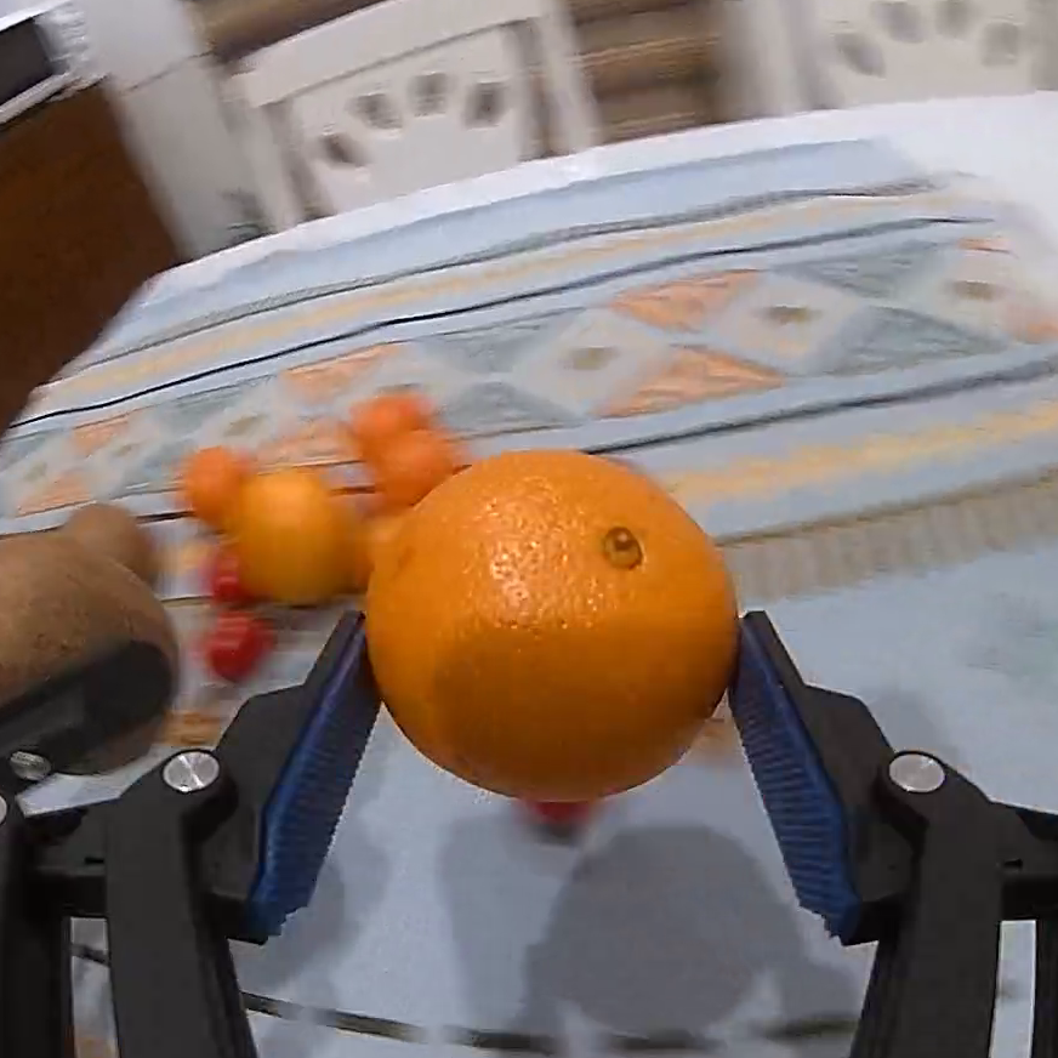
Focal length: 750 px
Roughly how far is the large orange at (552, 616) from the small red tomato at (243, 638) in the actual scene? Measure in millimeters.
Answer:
Roughly 214 millimeters.
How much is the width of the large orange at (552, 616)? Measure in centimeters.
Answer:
Roughly 5.4 centimeters.
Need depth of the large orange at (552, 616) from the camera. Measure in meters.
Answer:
Roughly 0.096 meters.
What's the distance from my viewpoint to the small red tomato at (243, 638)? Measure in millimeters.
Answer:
Roughly 266 millimeters.
